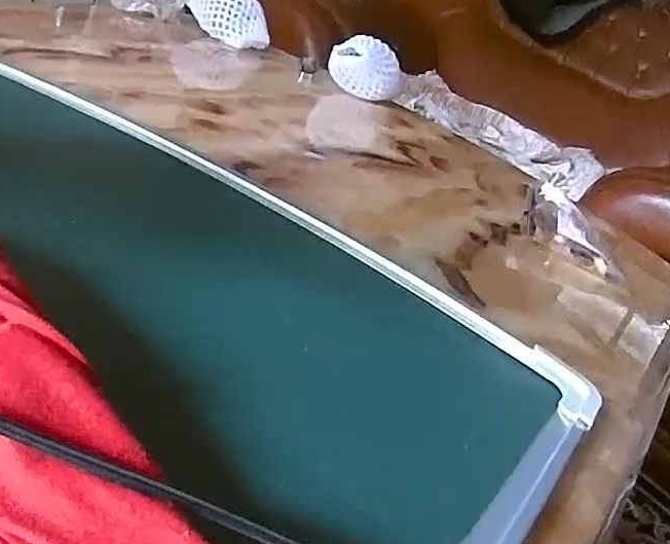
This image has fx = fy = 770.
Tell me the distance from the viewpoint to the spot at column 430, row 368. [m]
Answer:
Around 0.343 m
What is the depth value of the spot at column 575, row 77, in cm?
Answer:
Around 197.6 cm
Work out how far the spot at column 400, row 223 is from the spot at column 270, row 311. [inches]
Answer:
Around 8.9 in
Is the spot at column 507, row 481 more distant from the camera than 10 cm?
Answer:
Yes
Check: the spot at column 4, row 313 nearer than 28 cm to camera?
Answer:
Yes
